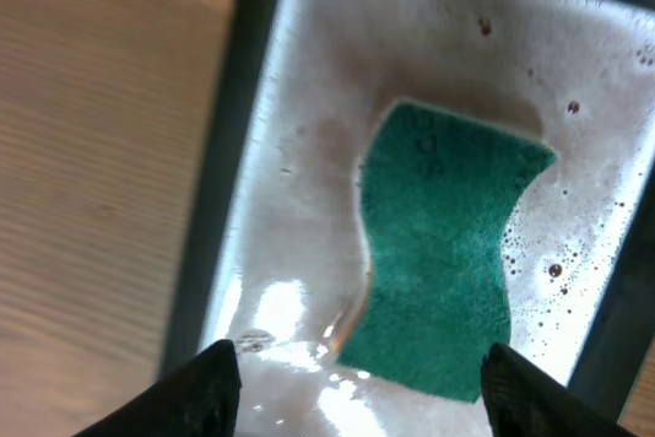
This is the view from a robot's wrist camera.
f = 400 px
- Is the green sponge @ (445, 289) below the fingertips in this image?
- No.
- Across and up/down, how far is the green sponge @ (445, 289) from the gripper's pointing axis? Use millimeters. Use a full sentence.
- The sideways and vertical offset from the gripper's axis to the green sponge @ (445, 289) is 36 mm to the right and 28 mm down.
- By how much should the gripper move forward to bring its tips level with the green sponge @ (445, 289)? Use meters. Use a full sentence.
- Counting only the direction the gripper points, the green sponge @ (445, 289) is ahead of the jaw tips by 0.069 m.
